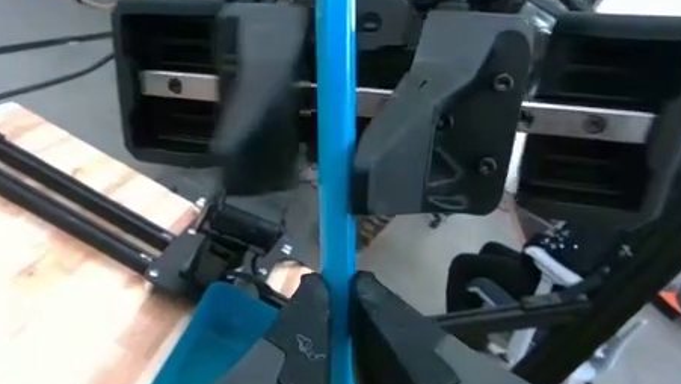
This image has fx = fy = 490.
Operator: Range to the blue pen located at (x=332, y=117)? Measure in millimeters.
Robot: 96
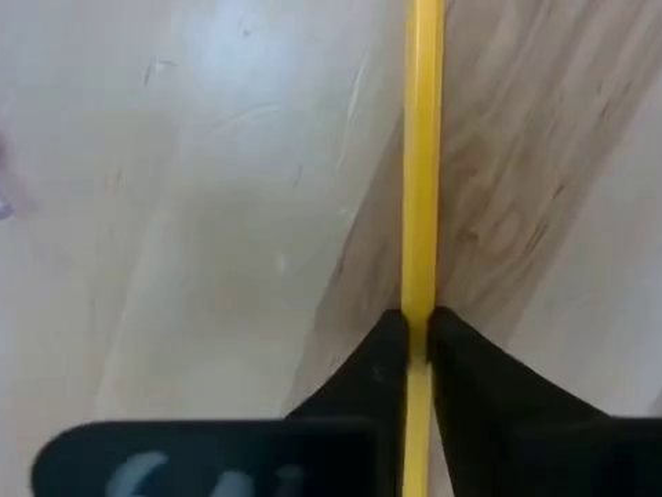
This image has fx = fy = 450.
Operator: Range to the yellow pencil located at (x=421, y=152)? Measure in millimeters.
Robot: 89
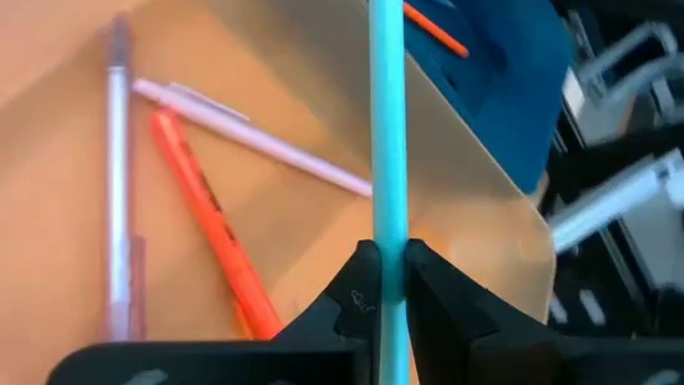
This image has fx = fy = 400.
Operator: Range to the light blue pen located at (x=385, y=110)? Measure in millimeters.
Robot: 102
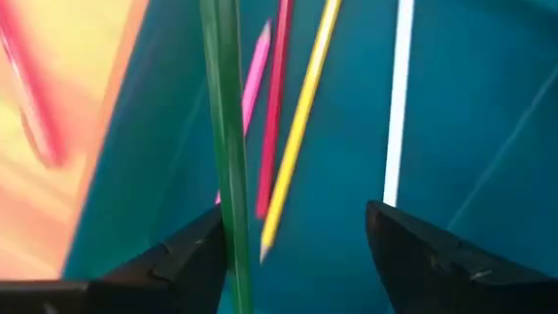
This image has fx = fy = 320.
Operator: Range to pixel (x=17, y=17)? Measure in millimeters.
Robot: 200
